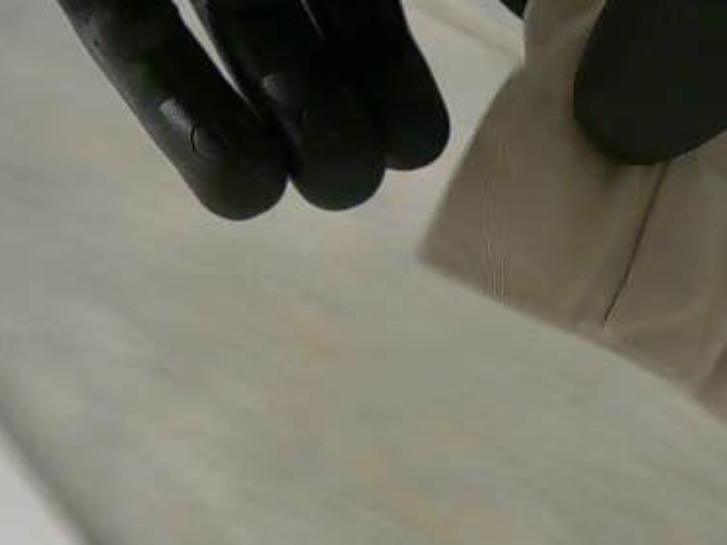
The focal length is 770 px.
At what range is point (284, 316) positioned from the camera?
62.4 centimetres

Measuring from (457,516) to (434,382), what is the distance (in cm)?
9.7

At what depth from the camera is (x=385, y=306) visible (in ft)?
1.95

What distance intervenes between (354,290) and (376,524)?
175mm

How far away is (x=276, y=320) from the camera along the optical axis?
2.053 feet

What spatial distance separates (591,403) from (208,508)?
31.7cm

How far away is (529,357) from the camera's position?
1.807 ft

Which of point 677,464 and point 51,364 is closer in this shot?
point 677,464

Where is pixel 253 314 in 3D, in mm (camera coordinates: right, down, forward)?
(-88, 33, 634)

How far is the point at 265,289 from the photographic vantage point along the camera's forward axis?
63.1 cm

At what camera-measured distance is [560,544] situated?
0.53 metres

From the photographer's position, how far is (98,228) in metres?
0.70

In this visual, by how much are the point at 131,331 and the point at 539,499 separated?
1.202 feet

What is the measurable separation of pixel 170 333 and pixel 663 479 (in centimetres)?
40.5

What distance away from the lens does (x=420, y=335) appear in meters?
0.58

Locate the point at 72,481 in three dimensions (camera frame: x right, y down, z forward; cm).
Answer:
(-24.8, 17.8, 68.5)

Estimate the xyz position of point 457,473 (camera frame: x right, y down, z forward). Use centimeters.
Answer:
(7.0, 14.6, 56.4)

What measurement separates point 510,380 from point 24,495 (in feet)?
1.46

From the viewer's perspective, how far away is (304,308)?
618 mm
